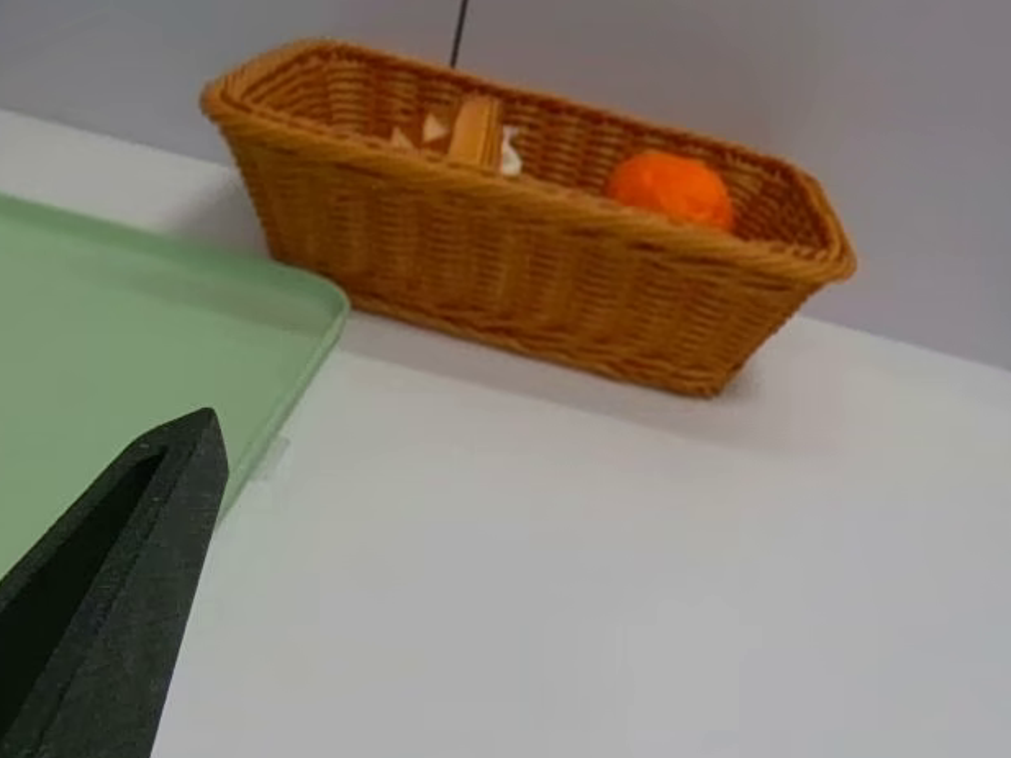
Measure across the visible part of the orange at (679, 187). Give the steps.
Real span: about 5.9 cm
Edges: (617, 169), (731, 203)
Span in pixels = sqrt((731 - 617)^2 + (203 - 169)^2) = 119 px
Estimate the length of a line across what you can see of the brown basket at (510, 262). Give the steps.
Real span: about 25.2 cm
Edges: (229, 142), (808, 297)
Span in pixels = sqrt((808 - 229)^2 + (297 - 142)^2) = 599 px
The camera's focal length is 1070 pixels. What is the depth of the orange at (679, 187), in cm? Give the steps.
Distance = focal length * real span / span in pixels = 1070 * 5.9 / 119 = 53.1 cm
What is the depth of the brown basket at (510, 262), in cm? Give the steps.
Distance = focal length * real span / span in pixels = 1070 * 25.2 / 599 = 45.0 cm
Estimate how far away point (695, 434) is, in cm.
47.8
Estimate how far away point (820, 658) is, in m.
0.357
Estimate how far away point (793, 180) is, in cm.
57.9
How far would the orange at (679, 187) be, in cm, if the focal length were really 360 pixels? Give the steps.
Distance = focal length * real span / span in pixels = 360 * 5.9 / 119 = 17.8 cm
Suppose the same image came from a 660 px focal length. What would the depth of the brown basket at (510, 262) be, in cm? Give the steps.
Distance = focal length * real span / span in pixels = 660 * 25.2 / 599 = 27.8 cm
